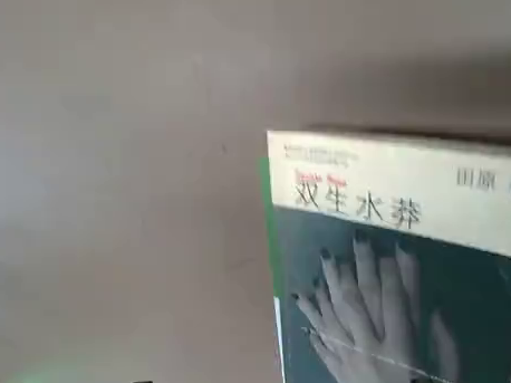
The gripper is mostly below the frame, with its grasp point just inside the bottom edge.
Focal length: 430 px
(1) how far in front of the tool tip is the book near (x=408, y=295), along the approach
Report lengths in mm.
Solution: Roughly 109 mm.
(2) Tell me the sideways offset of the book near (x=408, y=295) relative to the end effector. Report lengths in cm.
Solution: Best guess: 6.8 cm to the right.
